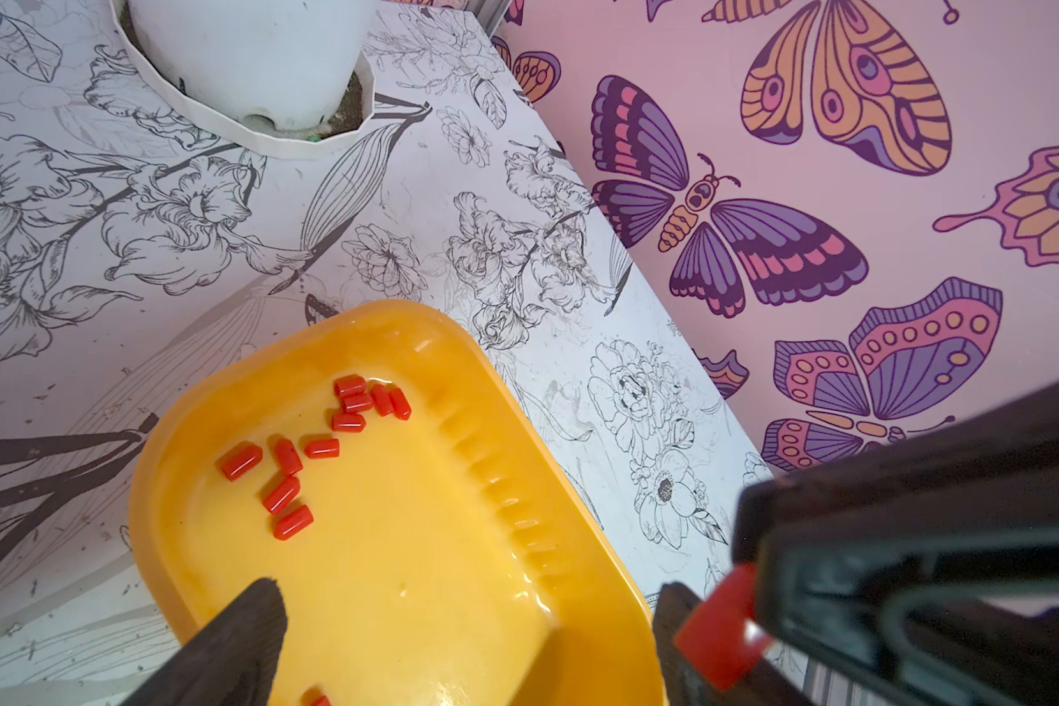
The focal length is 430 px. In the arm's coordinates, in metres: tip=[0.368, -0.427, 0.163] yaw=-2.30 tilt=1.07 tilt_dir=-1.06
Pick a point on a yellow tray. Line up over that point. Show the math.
Yellow tray: at (468, 613)
Spot straight below the gripper: (313, 614)
Offset right in the image ≈ 0.086 m
Offset up in the image ≈ 0.001 m
Image right, in the arm's axes = (cos(yaw), sin(yaw)) = (cos(-2.30), sin(-2.30)) = (-0.666, -0.746)
Image up, in the arm's axes = (-sin(yaw), cos(yaw)) = (0.746, -0.666)
Move = offset right × image right + offset up × image up = 0.086 × (-0.666, -0.746) + 0.001 × (0.746, -0.666) = (-0.057, -0.065) m
Goal = tip + move = (0.368, -0.427) + (-0.057, -0.065) = (0.311, -0.492) m
Length of the move = √((-0.057)² + (-0.065)²) = 0.086 m
Already lined up (within 0.02 m)? 0.086 ≥ 0.02, so no
